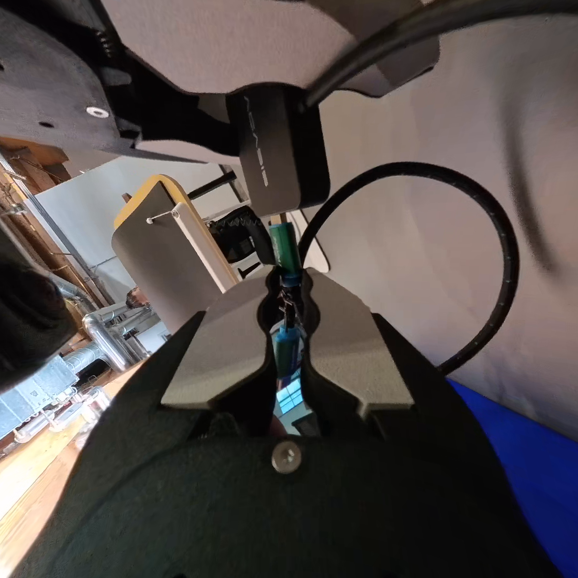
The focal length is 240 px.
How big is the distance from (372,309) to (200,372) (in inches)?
13.06

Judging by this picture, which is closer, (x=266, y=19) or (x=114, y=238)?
(x=266, y=19)

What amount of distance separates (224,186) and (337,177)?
186.93 inches

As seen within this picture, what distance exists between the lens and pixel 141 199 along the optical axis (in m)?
0.424

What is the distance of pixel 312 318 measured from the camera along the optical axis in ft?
0.314

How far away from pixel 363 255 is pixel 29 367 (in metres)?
0.293

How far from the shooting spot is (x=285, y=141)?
84 mm

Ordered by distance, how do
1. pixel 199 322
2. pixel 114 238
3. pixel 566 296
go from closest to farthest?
1. pixel 199 322
2. pixel 566 296
3. pixel 114 238

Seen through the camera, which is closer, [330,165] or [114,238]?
[330,165]

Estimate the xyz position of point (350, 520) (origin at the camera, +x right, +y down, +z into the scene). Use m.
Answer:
(0.010, 0.039, 0.041)

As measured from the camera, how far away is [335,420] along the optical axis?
0.223 feet

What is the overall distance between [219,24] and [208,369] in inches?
3.32

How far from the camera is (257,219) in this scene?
1707 millimetres

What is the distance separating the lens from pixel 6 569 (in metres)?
1.811

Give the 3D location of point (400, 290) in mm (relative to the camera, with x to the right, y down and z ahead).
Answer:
(125, 1, 273)

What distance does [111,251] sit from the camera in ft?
13.799

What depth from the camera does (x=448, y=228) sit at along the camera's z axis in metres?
0.174

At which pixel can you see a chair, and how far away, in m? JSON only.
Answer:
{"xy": [162, 250], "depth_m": 0.460}

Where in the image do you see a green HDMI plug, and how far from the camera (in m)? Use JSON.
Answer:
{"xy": [283, 247], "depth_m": 0.120}

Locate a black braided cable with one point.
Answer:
(511, 265)
